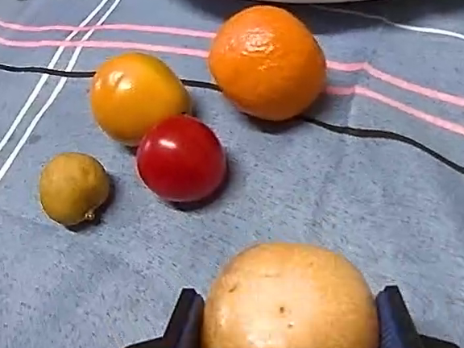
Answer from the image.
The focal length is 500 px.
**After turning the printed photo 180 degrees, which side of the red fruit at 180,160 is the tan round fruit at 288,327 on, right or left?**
Left

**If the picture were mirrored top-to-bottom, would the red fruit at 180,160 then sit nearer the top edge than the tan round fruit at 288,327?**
No

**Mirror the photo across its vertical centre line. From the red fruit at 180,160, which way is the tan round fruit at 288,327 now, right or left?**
Left

